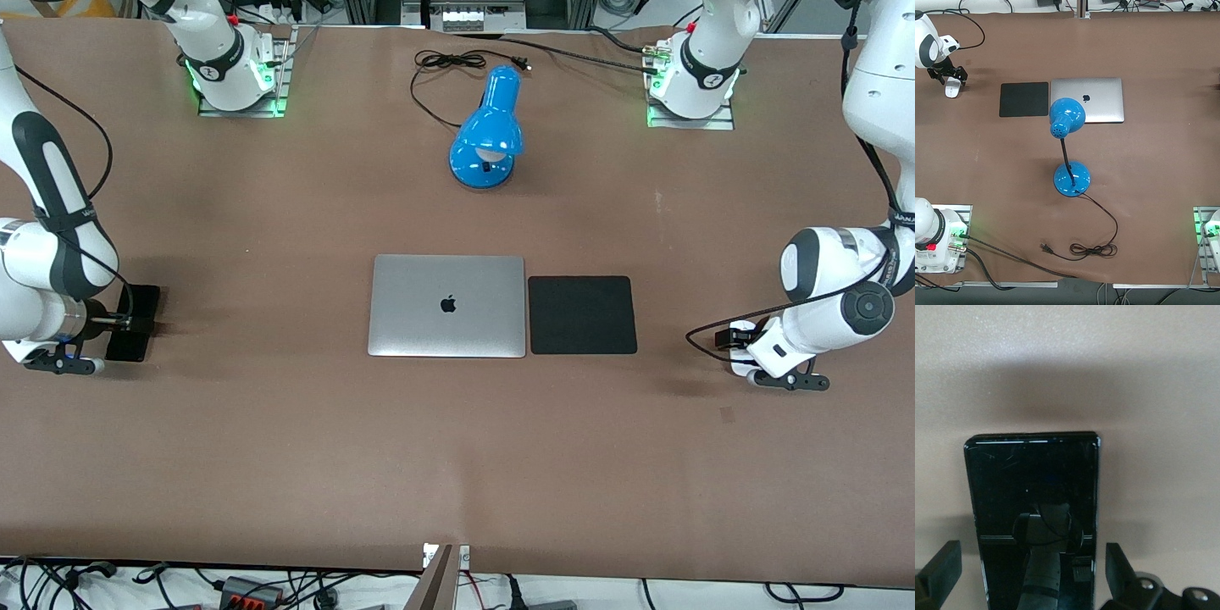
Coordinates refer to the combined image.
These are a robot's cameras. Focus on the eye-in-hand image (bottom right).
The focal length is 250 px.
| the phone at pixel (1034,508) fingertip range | 0.041 meters |
